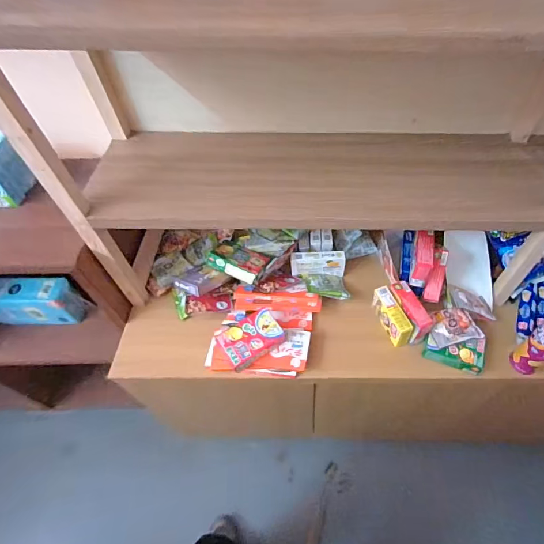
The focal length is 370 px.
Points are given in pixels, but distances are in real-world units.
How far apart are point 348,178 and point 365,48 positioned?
0.321 meters

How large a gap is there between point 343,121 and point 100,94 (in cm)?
55.8

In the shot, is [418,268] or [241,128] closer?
[418,268]

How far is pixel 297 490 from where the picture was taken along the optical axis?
1376 mm

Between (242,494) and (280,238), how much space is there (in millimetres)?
1056

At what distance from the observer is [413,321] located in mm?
849

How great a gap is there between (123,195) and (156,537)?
1355 millimetres

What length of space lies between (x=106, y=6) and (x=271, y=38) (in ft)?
1.001

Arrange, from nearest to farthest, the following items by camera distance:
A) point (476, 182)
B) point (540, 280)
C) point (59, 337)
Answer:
point (540, 280) → point (476, 182) → point (59, 337)

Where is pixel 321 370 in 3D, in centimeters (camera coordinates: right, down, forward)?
(17.5, 33.3, 123.3)

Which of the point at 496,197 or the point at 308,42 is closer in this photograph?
the point at 308,42

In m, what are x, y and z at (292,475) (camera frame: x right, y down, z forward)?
(0.087, 0.761, 1.393)

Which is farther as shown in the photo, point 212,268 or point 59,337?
point 59,337

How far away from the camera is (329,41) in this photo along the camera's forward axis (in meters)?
0.770

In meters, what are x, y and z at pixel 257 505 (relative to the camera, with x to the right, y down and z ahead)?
(-0.044, 0.878, 1.421)

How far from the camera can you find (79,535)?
59.33 inches

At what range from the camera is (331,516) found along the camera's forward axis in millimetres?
1358

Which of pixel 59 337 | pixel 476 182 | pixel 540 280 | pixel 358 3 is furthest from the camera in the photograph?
pixel 59 337

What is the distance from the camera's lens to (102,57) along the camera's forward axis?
801 millimetres

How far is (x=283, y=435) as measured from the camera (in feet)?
4.691

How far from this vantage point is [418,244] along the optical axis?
885mm

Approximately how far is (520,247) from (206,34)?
0.853 meters

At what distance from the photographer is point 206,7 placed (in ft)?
2.278
